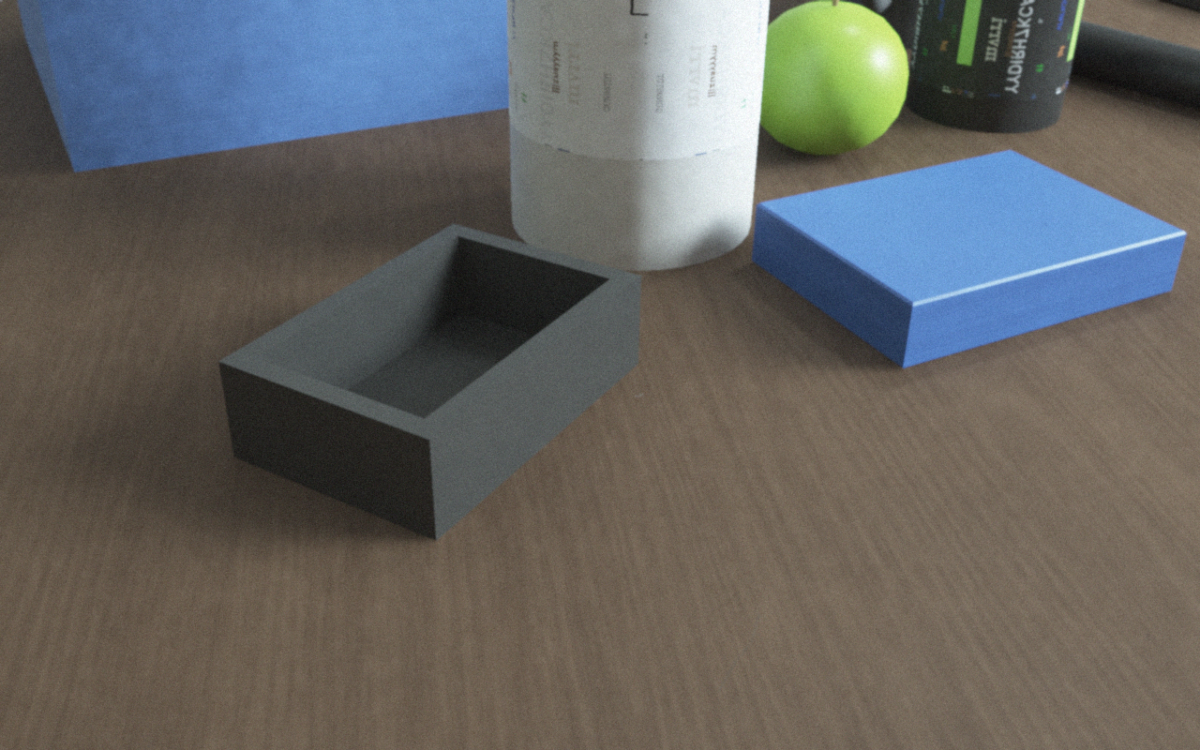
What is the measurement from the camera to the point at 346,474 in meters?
0.32

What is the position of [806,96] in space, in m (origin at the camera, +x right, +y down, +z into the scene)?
(0.080, -0.108, 0.498)

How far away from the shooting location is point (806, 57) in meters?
0.49

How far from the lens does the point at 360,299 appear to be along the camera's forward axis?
0.36 metres

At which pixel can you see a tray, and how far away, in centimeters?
(424, 361), 37.8 centimeters

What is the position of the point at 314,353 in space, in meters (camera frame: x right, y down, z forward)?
(-0.077, -0.006, 0.347)

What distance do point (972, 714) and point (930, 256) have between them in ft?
0.57

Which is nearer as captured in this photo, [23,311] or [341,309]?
[341,309]

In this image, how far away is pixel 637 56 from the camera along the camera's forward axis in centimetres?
40.0

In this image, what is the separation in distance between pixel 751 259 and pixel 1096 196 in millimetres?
120

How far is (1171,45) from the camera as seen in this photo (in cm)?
58.5

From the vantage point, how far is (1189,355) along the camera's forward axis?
1.291 ft

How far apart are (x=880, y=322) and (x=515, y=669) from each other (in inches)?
6.78

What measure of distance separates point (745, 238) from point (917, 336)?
9.9 cm

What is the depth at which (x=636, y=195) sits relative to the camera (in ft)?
1.39

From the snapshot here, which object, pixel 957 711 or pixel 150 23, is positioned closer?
pixel 957 711

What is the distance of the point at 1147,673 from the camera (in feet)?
0.91

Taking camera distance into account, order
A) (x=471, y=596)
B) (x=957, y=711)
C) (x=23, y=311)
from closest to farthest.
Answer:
(x=957, y=711) < (x=471, y=596) < (x=23, y=311)
